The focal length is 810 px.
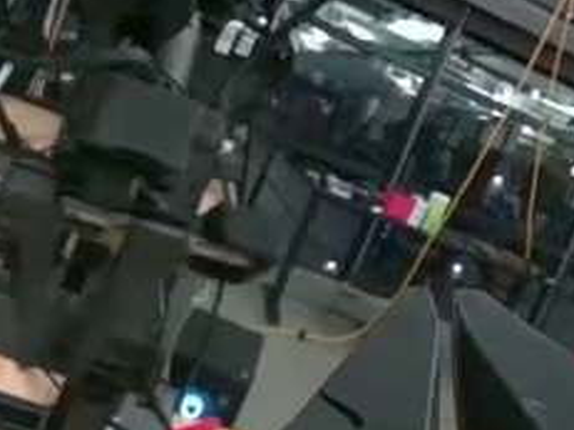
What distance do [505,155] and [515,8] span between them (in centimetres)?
86.0

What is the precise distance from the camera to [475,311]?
9.5 centimetres

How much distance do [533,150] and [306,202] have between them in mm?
1374

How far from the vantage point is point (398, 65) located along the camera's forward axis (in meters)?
4.589

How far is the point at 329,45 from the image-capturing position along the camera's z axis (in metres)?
4.566

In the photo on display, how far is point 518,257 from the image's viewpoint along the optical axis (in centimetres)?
470.4

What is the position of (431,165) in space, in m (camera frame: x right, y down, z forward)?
(0.845, -0.290, 4.649)

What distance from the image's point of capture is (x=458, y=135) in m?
4.642

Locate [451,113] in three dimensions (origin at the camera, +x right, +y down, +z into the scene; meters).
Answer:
(0.959, -0.594, 4.626)

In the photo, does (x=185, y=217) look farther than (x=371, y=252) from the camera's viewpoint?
No

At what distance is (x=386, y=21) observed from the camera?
179.62 inches

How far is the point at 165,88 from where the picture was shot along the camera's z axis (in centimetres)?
41.8

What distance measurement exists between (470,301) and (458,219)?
468.3cm

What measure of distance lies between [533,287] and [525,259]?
0.575 ft

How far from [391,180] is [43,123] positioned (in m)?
2.838

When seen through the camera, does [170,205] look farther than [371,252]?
No

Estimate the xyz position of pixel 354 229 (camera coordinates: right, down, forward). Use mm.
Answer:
(394, 82, 4637)

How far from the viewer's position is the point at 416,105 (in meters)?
4.608

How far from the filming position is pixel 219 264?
45.2 cm

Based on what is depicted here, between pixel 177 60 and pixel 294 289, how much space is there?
4.288 meters
